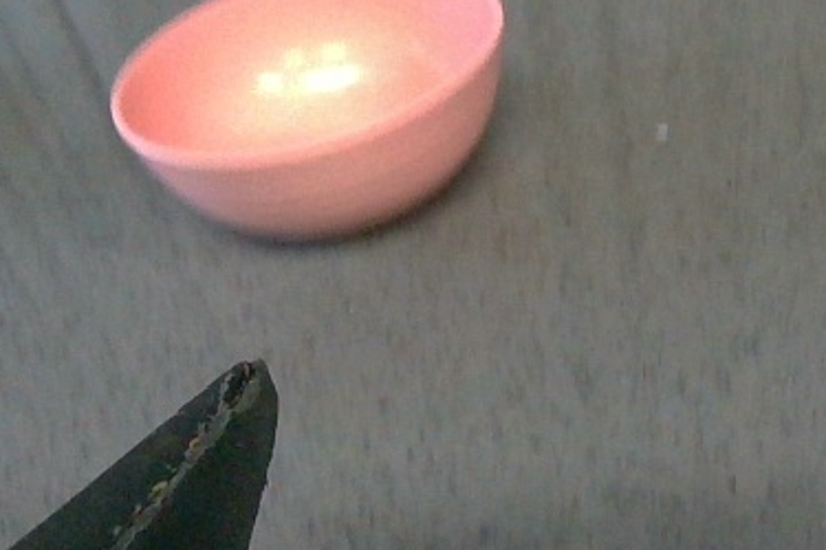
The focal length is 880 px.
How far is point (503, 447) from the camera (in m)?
0.231
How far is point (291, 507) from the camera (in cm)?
22.5
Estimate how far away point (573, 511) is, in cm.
21.3
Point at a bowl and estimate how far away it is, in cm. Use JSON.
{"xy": [309, 91], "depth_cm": 36.7}
